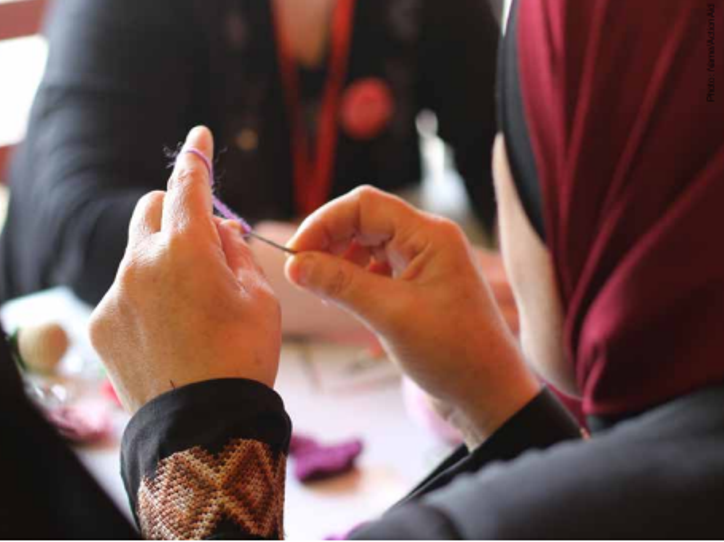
**Question:** Looking at the patterned cuff, how wide is it? Answer in m. Roughly is fine. Reply in plain English.
**Answer:** 0.10 m or so.

**Question:** depth from camera for the patterned cuff
Answer in m. Roughly is fine. Reply in plain English.
**Answer:** Looks like 0.81 m.

